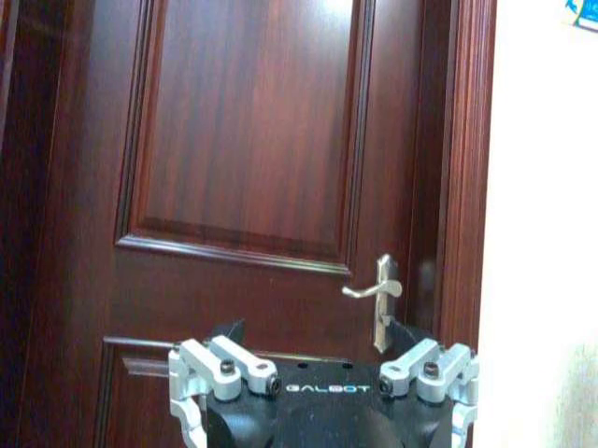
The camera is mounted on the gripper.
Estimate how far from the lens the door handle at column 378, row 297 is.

Approx. 0.568 m.

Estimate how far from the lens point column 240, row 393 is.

Approx. 0.130 m.

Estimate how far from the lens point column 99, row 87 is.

Approx. 0.523 m.

